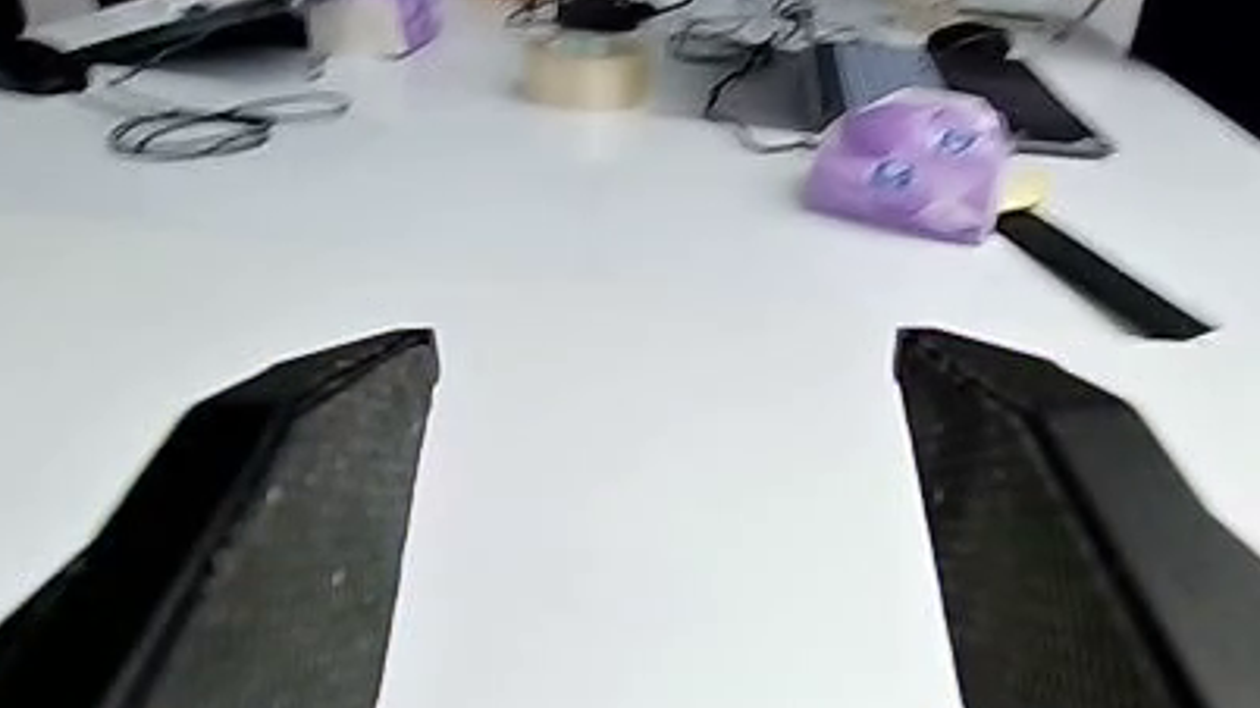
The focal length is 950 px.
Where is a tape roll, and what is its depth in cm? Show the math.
Location: (575, 73)
Edge pixels: (525, 73), (650, 73)
Apparent size = 650 - 525 = 125 px
Actual size ≈ 10.5 cm
Depth = focal length × actual size / apparent size = 950 × 10.5 / 125 = 79.8 cm
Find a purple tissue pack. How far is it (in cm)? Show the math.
Location: (916, 161)
Edge pixels: (824, 142), (1000, 177)
Apparent size = √((1000 - 824)² + (177 - 142)²) = 179 px
Actual size ≈ 11.2 cm
Depth = focal length × actual size / apparent size = 950 × 11.2 / 179 = 59.4 cm
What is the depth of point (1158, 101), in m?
0.947
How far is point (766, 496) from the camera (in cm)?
36.4
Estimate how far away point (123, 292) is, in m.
0.473
